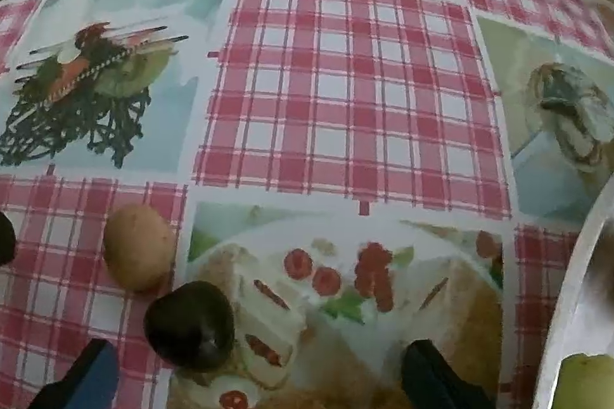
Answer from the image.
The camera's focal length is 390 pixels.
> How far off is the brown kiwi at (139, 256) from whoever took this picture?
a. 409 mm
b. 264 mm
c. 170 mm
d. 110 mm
d
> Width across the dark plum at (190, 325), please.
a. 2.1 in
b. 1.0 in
b
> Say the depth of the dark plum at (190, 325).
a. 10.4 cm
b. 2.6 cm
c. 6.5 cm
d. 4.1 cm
a
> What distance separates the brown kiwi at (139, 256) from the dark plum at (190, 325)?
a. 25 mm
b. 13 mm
a
